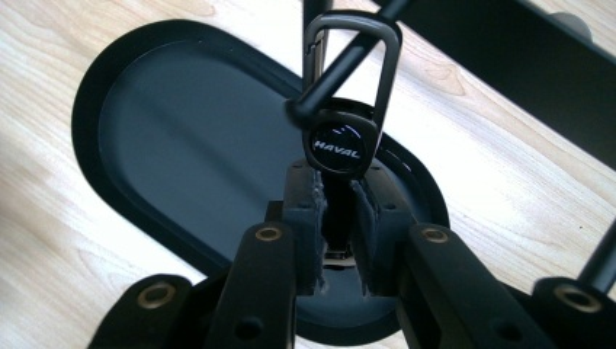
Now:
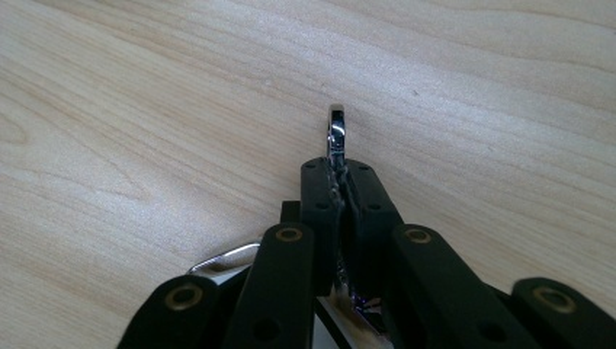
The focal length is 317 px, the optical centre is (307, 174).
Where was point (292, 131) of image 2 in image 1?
out of view
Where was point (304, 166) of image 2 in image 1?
on the gripper
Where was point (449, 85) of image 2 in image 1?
out of view
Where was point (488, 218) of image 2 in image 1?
out of view
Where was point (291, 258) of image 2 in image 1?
on the gripper
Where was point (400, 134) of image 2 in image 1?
out of view
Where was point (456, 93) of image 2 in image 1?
out of view
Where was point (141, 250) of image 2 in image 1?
out of view
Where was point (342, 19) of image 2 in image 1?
out of view
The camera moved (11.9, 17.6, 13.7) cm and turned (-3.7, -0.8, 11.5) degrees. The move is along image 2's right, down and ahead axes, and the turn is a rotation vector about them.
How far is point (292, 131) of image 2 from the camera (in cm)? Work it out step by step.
Same point in image 1: out of view, so can't triangulate
Estimated depth ≈ 11.4 cm
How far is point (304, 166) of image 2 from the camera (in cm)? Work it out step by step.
Same point in image 1: it moves with the camera, so can't triangulate
Estimated depth ≈ 9.6 cm
